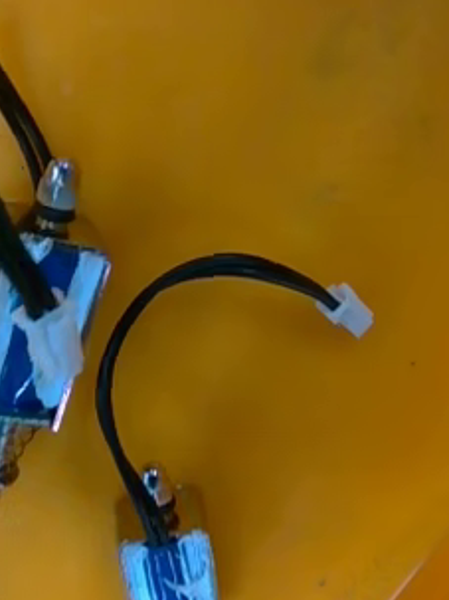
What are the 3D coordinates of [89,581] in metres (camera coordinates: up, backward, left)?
(-0.053, -0.141, 0.025)

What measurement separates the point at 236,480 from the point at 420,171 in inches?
2.38

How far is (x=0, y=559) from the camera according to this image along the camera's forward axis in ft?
0.446

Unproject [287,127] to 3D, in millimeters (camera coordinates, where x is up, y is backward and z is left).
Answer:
(25, -119, -9)

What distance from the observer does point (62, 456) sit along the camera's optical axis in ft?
0.429

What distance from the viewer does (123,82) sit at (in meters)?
0.112

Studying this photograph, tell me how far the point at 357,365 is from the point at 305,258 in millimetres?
22

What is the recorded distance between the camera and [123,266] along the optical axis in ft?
0.398

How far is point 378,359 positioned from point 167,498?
43mm

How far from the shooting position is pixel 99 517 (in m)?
0.136

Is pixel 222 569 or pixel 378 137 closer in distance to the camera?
pixel 378 137

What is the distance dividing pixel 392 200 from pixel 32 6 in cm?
6.0

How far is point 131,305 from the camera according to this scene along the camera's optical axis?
12.3 cm

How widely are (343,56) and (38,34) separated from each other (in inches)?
1.70

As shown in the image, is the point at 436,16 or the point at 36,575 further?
the point at 36,575

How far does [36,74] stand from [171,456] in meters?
0.066

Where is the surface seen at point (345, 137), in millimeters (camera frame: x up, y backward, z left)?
(24, -121, -18)

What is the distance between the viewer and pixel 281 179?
121 millimetres

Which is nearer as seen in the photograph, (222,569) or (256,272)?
(256,272)

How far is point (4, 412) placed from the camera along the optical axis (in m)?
0.111

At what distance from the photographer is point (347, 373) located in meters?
0.134
